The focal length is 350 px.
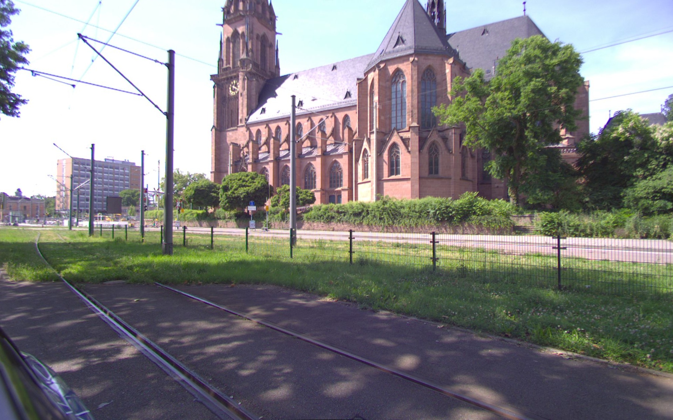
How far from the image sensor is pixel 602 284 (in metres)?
7.16

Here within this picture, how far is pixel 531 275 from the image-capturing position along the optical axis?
8349mm

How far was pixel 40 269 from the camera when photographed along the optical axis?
33.2 feet

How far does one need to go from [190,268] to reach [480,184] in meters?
44.3

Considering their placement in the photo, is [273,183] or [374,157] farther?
[273,183]

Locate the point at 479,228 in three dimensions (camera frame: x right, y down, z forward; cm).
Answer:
(1231, 156, 2901)

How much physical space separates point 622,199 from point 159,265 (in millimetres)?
34229

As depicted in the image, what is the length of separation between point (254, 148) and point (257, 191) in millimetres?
20437

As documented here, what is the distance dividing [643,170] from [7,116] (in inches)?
1641

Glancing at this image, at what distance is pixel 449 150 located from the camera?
40.5 metres

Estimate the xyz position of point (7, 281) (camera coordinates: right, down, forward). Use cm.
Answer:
(-784, 171, 847)

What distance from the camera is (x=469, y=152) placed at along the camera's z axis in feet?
141

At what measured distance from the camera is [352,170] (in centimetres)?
5578

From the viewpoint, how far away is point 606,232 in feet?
81.7

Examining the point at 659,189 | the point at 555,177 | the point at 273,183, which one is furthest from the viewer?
the point at 273,183

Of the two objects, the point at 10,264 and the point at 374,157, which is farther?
the point at 374,157

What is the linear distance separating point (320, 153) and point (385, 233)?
87.9 feet

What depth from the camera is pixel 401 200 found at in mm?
40580

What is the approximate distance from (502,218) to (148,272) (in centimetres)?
2681

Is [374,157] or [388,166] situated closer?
[374,157]

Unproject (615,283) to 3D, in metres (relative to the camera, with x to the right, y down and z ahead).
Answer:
(5.71, 1.46, 7.02)

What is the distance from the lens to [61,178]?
45.4m

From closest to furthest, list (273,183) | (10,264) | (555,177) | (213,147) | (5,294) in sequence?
(5,294) < (10,264) < (555,177) < (273,183) < (213,147)
